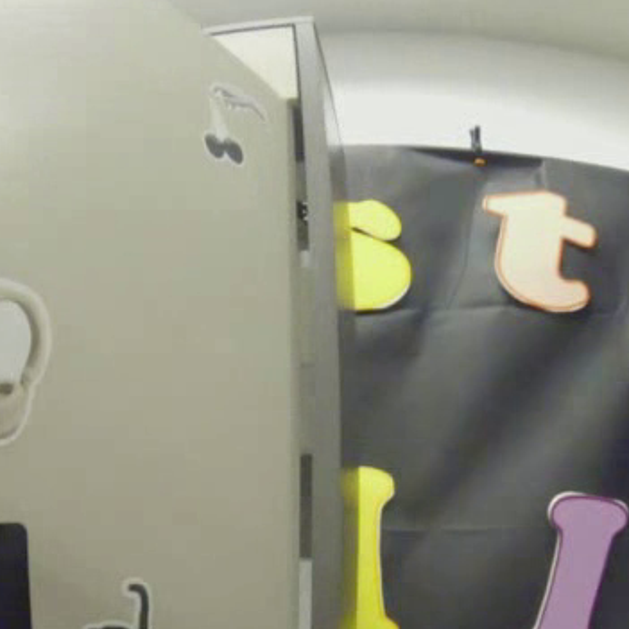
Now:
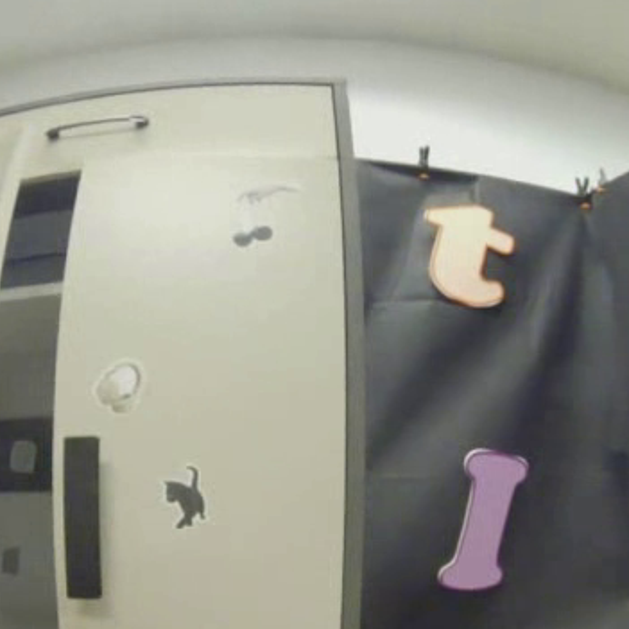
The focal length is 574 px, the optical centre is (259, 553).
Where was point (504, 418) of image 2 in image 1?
[598, 452]
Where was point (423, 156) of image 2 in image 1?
[475, 138]
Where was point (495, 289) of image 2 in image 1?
[578, 290]
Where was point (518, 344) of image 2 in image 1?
[611, 360]
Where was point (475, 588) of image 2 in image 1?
out of view
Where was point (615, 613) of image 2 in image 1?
out of view
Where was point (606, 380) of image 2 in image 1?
out of view
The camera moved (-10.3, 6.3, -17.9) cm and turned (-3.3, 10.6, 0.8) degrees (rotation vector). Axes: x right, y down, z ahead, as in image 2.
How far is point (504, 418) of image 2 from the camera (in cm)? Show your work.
Match in image 1: (598, 452)
Lens distortion: too large to triangulate
Depth ≈ 98.5 cm
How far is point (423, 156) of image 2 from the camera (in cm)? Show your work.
Match in image 1: (475, 138)
Lens distortion: too large to triangulate
Depth ≈ 90.5 cm
